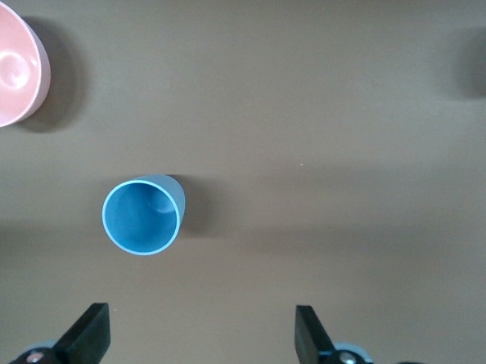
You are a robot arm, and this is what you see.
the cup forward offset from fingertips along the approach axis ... 0.24 m
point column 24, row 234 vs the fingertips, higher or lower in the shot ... higher
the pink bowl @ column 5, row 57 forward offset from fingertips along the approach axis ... 0.24 m
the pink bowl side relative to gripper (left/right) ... left
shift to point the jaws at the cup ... left by 0.09 m / up by 0.02 m
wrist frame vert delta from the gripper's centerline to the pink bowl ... up by 0.20 m
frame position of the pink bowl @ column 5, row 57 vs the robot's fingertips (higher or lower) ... higher
